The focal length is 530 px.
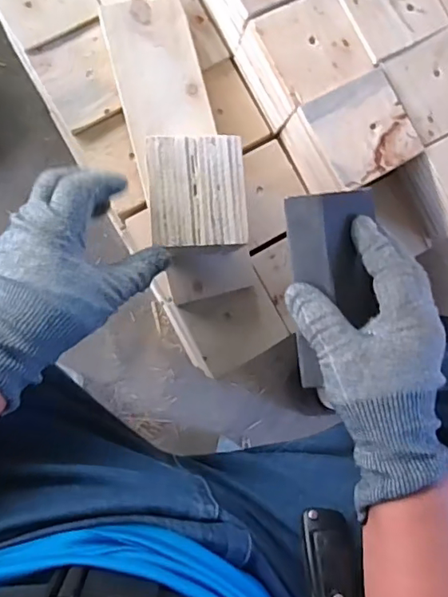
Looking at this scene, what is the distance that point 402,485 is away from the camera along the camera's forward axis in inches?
13.15

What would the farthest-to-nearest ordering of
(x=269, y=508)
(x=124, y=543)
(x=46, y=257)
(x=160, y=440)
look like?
(x=160, y=440), (x=269, y=508), (x=46, y=257), (x=124, y=543)

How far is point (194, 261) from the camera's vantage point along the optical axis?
0.506m

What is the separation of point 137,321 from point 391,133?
481 mm

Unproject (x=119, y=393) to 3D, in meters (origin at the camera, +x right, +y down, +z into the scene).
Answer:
(-0.156, 0.141, 0.808)

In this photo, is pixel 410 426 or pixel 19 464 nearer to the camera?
pixel 410 426

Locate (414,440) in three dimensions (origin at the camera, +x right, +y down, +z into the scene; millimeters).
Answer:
(120, 89, 335)

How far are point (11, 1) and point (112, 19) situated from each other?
102mm

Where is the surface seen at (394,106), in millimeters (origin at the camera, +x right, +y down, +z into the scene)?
(160, -181, 483)

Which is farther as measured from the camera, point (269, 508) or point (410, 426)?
point (269, 508)

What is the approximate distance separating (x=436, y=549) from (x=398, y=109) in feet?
1.201

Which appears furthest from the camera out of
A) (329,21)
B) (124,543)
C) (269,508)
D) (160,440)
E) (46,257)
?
(160,440)

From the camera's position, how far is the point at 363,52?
48.4 centimetres

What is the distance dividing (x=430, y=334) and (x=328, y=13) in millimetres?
326

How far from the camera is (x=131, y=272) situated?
1.280 feet

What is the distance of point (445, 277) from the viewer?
35.41 inches

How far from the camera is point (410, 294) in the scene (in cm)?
34.9

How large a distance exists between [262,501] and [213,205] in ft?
0.775

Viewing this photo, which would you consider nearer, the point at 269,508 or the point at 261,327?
the point at 269,508

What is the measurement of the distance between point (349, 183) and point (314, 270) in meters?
0.142

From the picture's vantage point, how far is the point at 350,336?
0.350 meters

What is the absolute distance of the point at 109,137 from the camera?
0.535 metres

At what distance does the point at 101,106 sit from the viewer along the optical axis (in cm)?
52.5
